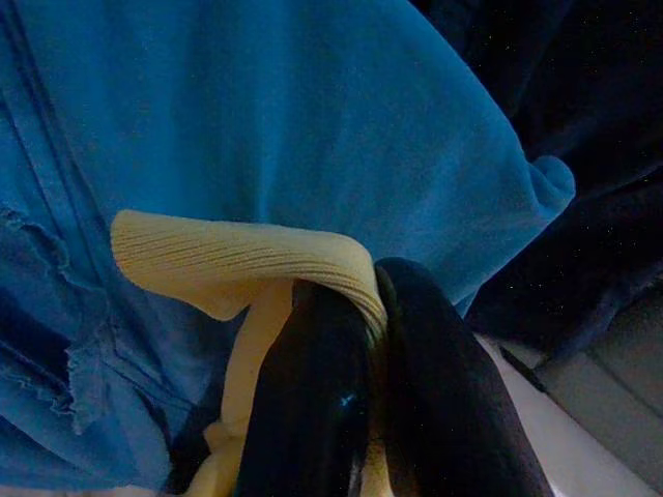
<question>Tell me which of pixel (418, 27) and pixel (441, 299) is more distant from the lens.</question>
<answer>The farther one is pixel (418, 27).</answer>
<question>Camera-to-pixel (395, 366) range?</question>
<answer>Approximately 6.6 centimetres.</answer>
<question>Could you tell me how far apart pixel (413, 280) and pixel (441, 299) really are?</question>
<answer>Roughly 0.6 centimetres.</answer>
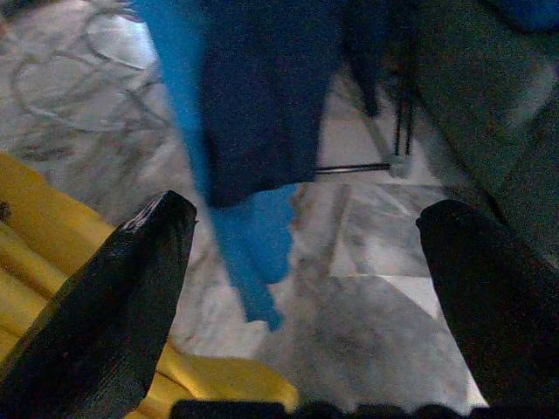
<question>Tell me which of pixel (151, 174) and pixel (493, 113) is more distant from the lens.</question>
<answer>The farther one is pixel (151, 174).</answer>
<question>Camera-to-pixel (63, 164) range?</question>
<answer>Approximately 109.5 centimetres.</answer>
<question>Could you tell me how far apart pixel (331, 338) and pixel (151, 174) really are?</question>
<answer>Roughly 68.9 centimetres.</answer>
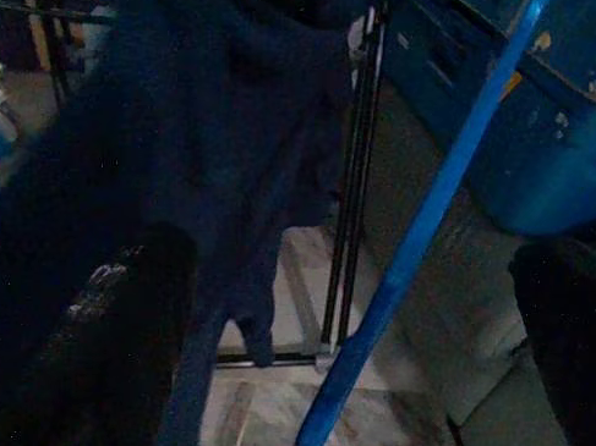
<question>Tell me which of pixel (443, 54) and pixel (581, 97) is more distant from the lens.</question>
<answer>The farther one is pixel (443, 54).</answer>
<question>Camera-to-pixel (553, 317) range?</question>
<answer>Approximately 8.5 centimetres.</answer>
<question>Could you tell me how far apart pixel (163, 347) and pixel (553, 317) really are?</question>
<answer>Roughly 6.6 centimetres.</answer>
